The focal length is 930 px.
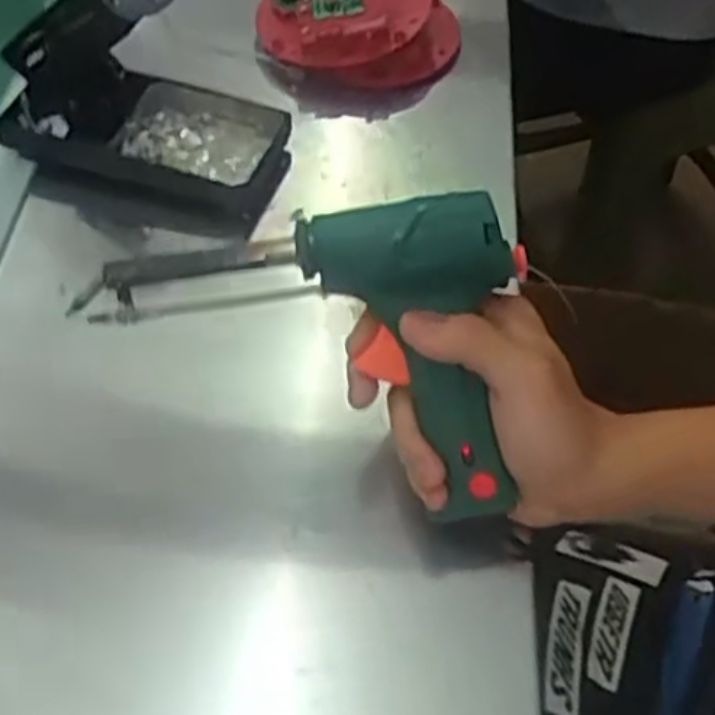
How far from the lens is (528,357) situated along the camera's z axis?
0.40 m

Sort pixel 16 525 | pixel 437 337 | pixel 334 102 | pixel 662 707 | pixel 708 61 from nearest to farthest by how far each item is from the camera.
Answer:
pixel 437 337 → pixel 16 525 → pixel 662 707 → pixel 334 102 → pixel 708 61

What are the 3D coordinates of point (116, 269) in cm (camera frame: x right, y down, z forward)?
(-10.4, -3.8, 40.7)

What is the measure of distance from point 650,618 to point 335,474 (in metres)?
0.21

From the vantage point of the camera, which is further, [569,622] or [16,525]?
[569,622]

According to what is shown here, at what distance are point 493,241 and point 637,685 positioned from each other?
0.959 feet

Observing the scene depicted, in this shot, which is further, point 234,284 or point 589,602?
point 589,602

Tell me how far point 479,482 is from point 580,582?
19.7 centimetres

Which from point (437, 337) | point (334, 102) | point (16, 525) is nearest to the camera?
point (437, 337)

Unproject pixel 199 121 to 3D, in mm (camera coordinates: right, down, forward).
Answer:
(-102, -153, 603)

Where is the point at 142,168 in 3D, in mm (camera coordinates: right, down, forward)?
(-130, -115, 569)

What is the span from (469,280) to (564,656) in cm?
26.6

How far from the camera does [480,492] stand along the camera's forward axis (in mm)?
414

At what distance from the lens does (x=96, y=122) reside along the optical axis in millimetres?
595

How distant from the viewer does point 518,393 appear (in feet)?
1.29

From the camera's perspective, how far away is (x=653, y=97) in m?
1.05

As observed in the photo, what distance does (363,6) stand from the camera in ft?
2.07

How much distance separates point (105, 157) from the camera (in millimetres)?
583

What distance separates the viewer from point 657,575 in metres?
0.60

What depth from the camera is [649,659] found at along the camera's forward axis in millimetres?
539

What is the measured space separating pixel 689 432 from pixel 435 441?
11.5 cm

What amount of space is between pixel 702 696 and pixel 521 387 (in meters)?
0.25
